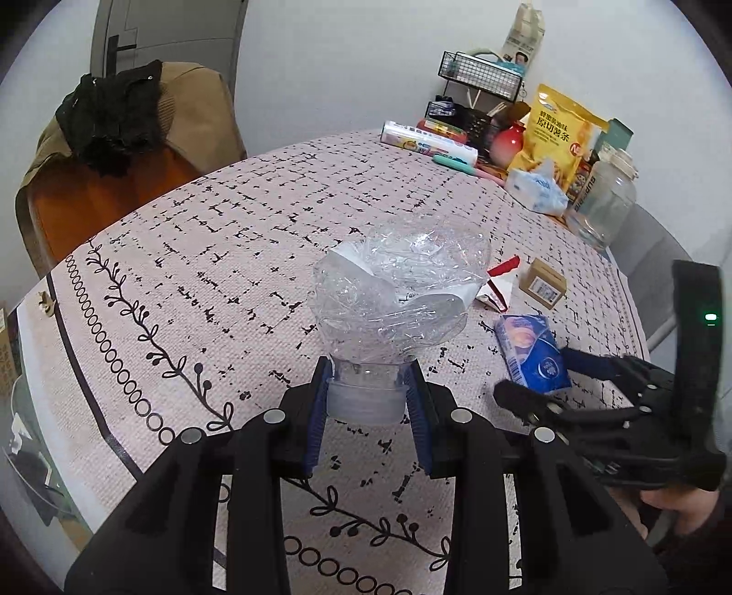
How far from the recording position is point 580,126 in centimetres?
44.8

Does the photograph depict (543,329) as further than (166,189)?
No

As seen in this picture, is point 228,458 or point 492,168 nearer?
point 228,458

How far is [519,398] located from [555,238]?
0.40 metres

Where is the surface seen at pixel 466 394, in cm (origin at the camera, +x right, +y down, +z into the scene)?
(6.9, 6.9, 17.4)

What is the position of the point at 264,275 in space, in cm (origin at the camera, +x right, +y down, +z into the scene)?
(-7.8, -1.3, 20.8)

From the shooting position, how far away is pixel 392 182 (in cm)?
37.9

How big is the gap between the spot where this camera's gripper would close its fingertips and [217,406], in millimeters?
87

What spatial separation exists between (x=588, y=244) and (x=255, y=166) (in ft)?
2.09

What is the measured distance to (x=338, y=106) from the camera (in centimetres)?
104.7

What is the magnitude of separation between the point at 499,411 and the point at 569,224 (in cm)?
51.4

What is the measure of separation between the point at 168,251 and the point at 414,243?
212mm

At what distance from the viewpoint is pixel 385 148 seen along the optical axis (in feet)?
1.62

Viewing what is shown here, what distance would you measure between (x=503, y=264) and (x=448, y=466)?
0.761ft

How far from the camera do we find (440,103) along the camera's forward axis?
0.74 m

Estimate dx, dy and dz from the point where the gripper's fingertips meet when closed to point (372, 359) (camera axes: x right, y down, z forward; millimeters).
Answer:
(3, -12, -35)

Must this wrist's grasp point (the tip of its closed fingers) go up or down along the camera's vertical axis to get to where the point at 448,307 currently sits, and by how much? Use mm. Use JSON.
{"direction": "up", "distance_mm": 29}

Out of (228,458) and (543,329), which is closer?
(228,458)

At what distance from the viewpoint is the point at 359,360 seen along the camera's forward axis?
96 mm

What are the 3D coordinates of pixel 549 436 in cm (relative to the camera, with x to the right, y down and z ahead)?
(5.4, 4.2, 6.1)

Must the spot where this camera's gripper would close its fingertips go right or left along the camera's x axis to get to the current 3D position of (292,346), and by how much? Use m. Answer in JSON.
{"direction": "left", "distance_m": 0.046}

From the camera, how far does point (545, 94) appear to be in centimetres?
45.5

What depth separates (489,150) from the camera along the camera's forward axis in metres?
0.65

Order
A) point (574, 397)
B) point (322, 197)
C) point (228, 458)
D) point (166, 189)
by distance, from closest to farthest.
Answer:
1. point (228, 458)
2. point (574, 397)
3. point (322, 197)
4. point (166, 189)

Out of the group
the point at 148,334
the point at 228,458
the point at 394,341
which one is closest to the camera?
the point at 228,458

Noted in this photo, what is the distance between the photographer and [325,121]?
3.677 feet

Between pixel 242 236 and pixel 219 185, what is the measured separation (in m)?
0.12
